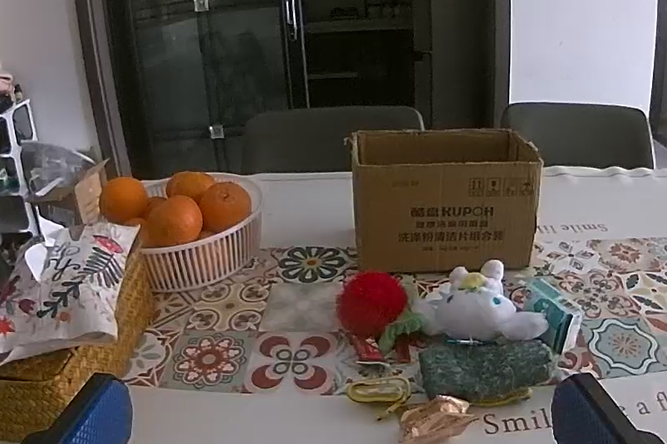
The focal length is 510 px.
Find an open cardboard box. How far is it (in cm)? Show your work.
Location: (448, 200)
Edges: (352, 199), (539, 199)
Size in pixels = 539 - 352 = 187 px
Real size: about 23.3 cm
Distance = focal length * real size / size in pixels = 510 * 23.3 / 187 = 63.5 cm
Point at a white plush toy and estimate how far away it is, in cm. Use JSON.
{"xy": [476, 309], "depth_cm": 50.4}
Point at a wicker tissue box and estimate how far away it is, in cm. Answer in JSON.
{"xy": [61, 357], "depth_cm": 40.2}
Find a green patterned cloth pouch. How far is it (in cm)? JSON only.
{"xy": [483, 370], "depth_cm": 46.5}
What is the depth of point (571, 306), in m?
0.494
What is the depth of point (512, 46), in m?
1.633
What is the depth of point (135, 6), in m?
1.731
